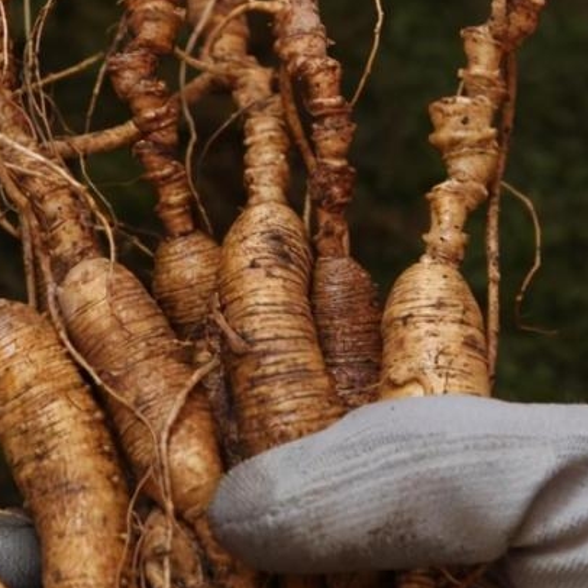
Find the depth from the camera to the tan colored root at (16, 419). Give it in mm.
366 millimetres
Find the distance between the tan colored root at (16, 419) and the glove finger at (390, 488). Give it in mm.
76 millimetres
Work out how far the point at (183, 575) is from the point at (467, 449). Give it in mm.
61 millimetres
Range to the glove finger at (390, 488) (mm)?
332 millimetres
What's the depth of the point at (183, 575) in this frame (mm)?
359 millimetres
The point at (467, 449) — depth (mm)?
333 millimetres
